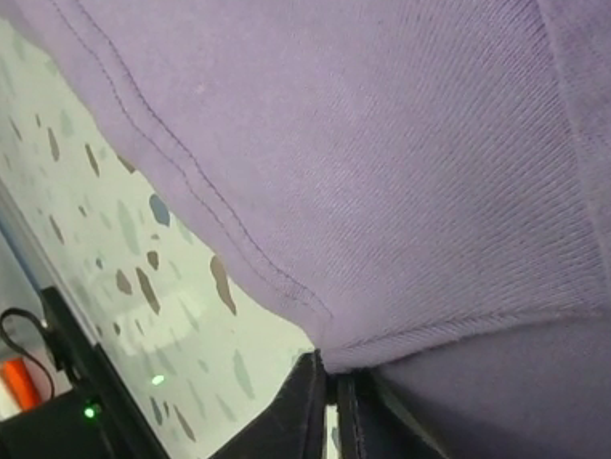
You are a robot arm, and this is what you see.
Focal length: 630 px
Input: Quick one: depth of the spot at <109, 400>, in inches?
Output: About 14.8 inches.
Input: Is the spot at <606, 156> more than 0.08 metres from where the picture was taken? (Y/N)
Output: N
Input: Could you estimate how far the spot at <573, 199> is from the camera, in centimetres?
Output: Roughly 6.5 centimetres from the viewpoint.
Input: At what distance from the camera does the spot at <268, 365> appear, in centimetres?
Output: The spot at <268, 365> sits about 19.1 centimetres away.
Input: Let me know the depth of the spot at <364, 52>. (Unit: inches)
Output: I'd say 3.5 inches.
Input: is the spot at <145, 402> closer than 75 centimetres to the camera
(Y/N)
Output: Y
